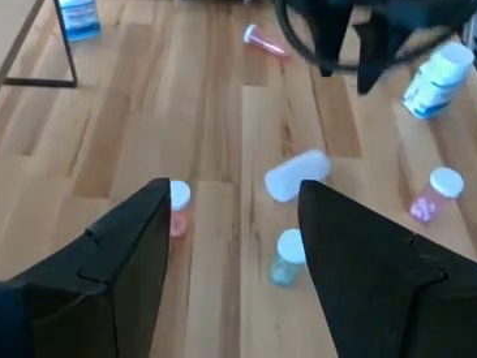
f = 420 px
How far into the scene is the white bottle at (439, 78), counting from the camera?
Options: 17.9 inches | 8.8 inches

17.9 inches

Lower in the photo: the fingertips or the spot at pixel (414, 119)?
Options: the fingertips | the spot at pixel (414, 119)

the fingertips

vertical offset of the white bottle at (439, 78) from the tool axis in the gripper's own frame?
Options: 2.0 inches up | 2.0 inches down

2.0 inches down

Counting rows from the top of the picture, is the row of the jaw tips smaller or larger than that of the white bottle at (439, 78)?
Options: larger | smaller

larger

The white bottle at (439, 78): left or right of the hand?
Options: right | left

right

